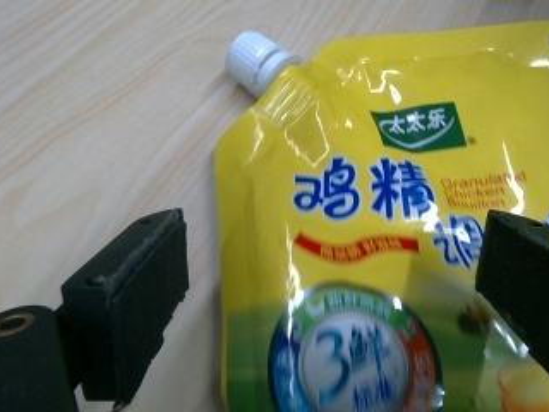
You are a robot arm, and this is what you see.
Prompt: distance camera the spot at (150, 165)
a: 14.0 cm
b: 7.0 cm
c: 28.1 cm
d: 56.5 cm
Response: a

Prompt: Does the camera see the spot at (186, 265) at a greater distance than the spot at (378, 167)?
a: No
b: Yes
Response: a

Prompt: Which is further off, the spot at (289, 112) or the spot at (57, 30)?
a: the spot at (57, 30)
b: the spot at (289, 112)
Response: a

